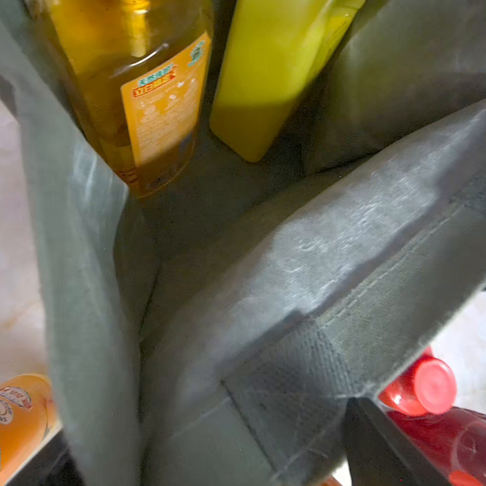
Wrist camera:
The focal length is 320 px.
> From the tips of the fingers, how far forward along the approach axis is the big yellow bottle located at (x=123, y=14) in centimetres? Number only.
11.9
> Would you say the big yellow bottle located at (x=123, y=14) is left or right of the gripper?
left
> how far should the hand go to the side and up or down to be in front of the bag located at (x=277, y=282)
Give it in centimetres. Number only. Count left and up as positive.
(-1.8, 2.6)
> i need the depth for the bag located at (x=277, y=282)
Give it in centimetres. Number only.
10.9
